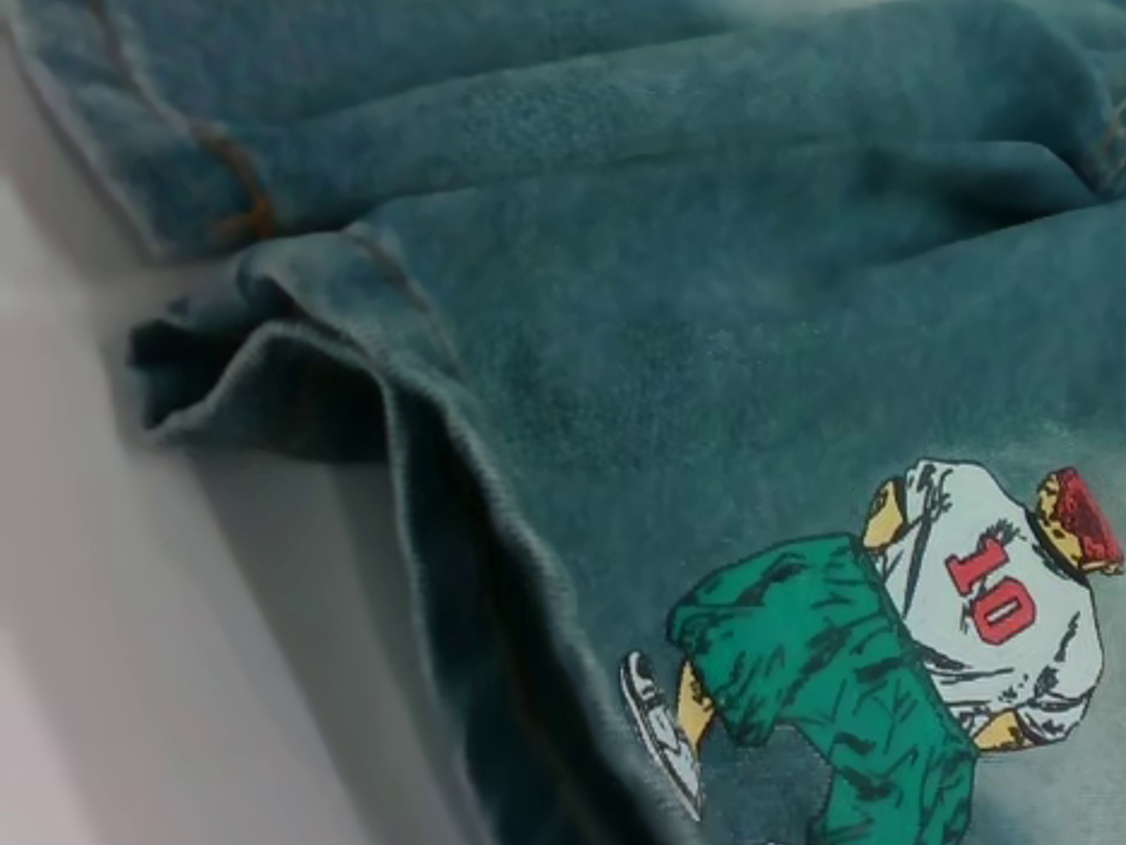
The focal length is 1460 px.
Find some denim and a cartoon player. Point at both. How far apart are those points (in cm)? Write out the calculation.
Denim: at (949, 213), depth ≈ 31.6 cm
Cartoon player: at (932, 641), depth ≈ 26.2 cm
Offset across the image ≈ 8.6 cm
Depth offset = 31.6 − 26.2 = 5.4 cm
Total distance = √(offset across the image² + depth offset²) = √(8.6² + 5.4²) = 10.2 cm
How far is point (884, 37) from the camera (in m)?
0.290
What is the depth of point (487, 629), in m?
0.193
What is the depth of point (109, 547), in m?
0.170
